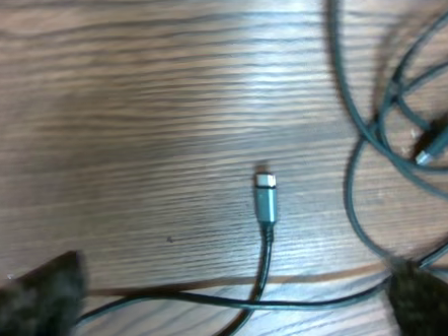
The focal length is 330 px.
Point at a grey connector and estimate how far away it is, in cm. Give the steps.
Position in the image: (266, 180)
Endpoints: (264, 172), (266, 223)
Apparent span = sqrt((266 - 264)^2 + (223 - 172)^2) = 51 px
True span: about 2.8 cm
Distance = focal length * true span / apparent span = 330 * 2.8 / 51 = 18.1 cm
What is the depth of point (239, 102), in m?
0.168
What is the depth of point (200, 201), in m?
0.183
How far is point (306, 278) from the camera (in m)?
0.203
